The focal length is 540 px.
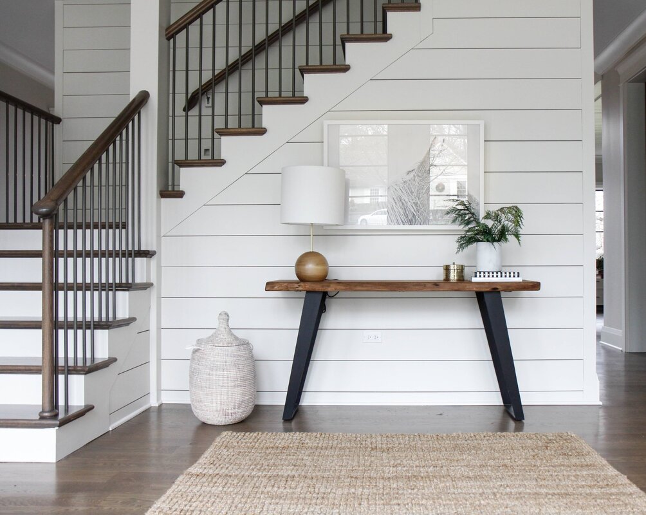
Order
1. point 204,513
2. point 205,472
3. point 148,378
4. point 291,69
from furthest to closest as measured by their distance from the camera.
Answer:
point 291,69 → point 148,378 → point 205,472 → point 204,513

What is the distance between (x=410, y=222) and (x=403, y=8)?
136 centimetres

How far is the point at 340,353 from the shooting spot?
341 centimetres

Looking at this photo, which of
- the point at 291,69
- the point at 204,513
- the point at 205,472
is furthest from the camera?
the point at 291,69

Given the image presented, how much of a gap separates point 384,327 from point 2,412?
2.08 metres

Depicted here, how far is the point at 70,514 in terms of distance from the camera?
6.18 feet

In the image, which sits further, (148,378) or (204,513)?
(148,378)

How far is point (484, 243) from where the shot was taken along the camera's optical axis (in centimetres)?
317

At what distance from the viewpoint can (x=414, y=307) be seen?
3408 millimetres

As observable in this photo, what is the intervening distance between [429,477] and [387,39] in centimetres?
258

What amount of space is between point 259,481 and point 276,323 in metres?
1.37

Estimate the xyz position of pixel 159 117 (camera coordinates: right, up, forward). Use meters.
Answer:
(-1.04, 0.89, 3.45)

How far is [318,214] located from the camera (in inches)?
118

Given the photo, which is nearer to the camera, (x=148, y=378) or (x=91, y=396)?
(x=91, y=396)

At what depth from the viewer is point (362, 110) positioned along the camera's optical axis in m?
3.45

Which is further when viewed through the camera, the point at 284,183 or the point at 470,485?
the point at 284,183

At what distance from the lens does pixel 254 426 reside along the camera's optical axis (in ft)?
9.64

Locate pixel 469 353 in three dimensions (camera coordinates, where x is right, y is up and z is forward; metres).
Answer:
(0.91, -0.60, 3.40)

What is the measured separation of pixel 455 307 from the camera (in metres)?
3.41

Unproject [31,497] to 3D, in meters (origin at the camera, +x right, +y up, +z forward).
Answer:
(-1.08, -0.89, 2.02)

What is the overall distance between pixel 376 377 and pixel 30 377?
1.92 metres

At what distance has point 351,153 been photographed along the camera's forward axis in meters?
3.41

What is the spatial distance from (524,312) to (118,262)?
8.24 feet
